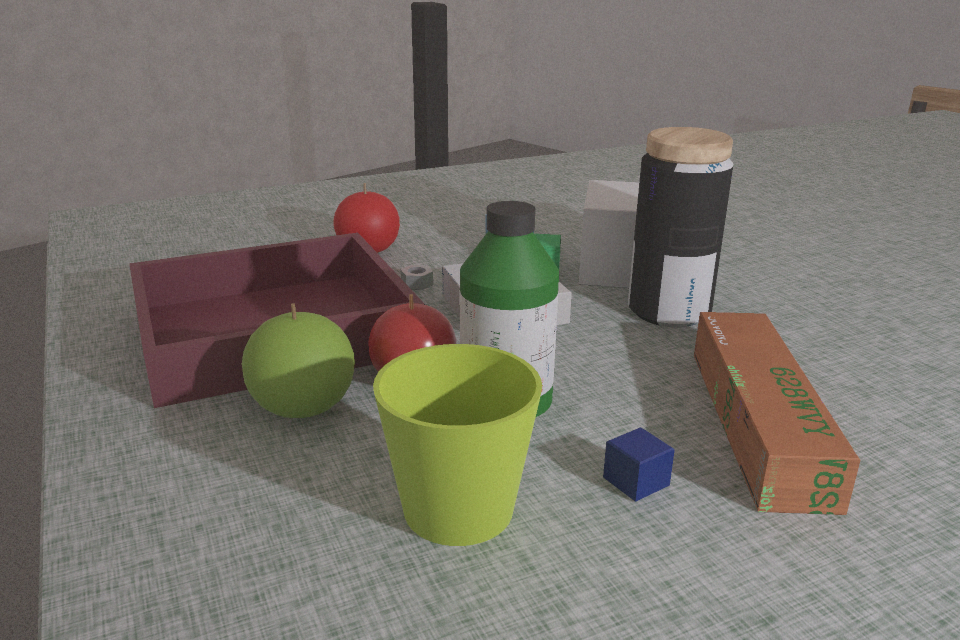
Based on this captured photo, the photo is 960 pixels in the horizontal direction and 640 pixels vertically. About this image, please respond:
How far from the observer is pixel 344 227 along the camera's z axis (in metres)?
0.762

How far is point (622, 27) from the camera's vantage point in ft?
13.625

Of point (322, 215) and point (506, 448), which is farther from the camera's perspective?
point (322, 215)

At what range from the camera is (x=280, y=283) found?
0.708 m

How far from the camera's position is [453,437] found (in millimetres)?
372

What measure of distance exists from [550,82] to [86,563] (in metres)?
4.495

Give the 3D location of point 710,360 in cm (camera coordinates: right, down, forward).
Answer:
(15.9, 2.8, 55.4)

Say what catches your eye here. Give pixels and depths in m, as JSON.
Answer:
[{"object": "cup", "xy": [457, 462], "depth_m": 0.381}, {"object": "box", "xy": [774, 417], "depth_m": 0.459}]

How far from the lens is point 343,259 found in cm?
72.4

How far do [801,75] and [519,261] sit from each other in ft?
11.634

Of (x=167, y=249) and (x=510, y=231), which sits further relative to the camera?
(x=167, y=249)

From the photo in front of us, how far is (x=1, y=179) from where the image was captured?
10.083 ft

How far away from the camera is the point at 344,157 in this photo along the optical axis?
414.8 centimetres

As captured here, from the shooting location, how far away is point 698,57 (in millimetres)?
3897

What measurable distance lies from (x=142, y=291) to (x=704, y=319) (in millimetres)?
417

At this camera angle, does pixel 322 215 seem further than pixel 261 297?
Yes

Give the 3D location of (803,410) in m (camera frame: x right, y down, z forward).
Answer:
(0.188, 0.053, 0.466)

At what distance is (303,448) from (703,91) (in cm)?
383.4
